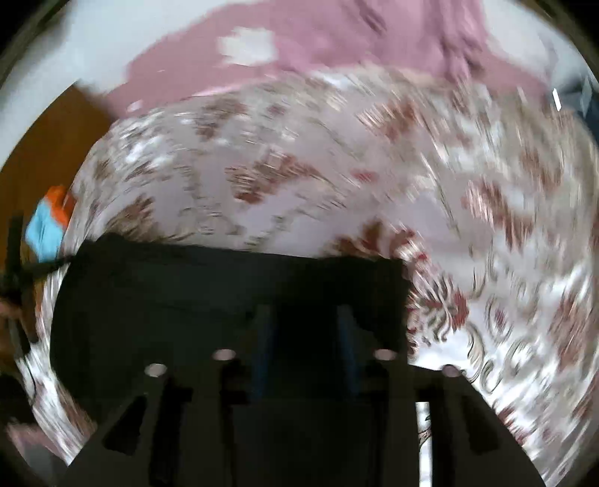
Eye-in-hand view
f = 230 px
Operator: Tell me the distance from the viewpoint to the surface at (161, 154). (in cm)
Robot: 51.6 centimetres
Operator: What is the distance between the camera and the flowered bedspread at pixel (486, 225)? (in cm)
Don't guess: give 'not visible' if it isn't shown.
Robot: 25.4 centimetres
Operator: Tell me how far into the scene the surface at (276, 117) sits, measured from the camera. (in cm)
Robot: 45.7 centimetres
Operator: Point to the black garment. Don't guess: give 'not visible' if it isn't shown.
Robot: (187, 292)
